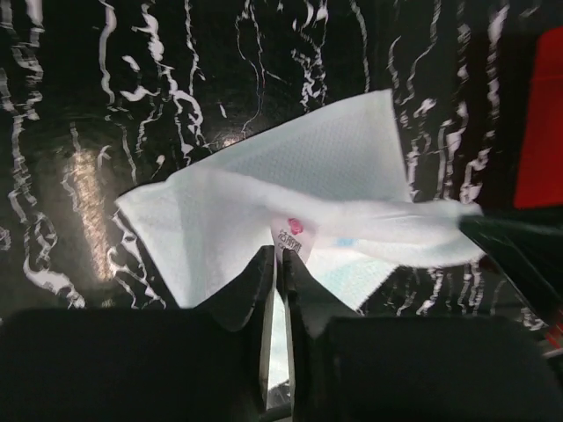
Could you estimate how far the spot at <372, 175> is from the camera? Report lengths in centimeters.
30.6 centimeters.
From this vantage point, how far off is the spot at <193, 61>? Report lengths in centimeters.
24.6 centimeters.
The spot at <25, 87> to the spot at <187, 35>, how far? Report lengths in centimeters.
11.1 centimeters.
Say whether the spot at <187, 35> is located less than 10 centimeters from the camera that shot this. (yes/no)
No.
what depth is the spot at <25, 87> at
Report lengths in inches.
8.6 inches.
